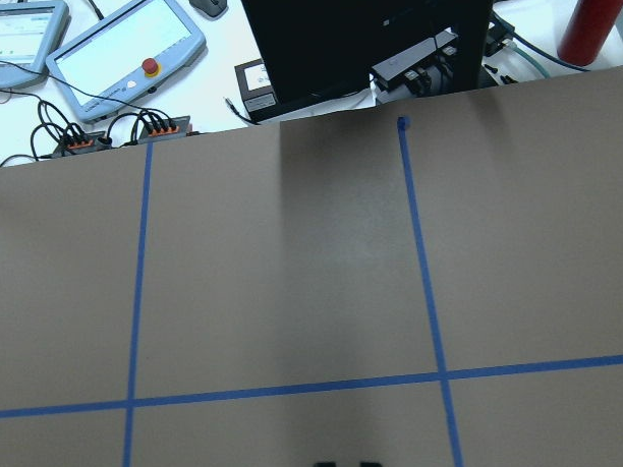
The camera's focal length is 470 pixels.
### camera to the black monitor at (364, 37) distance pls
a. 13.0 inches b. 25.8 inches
b

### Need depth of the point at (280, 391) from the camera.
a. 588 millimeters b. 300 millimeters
a

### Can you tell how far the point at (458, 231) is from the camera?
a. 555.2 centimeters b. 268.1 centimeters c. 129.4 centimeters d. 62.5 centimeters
d

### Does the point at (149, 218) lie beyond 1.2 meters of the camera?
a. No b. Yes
a

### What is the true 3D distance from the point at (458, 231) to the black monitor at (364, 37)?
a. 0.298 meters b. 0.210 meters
a

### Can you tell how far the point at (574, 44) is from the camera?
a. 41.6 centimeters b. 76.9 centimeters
b

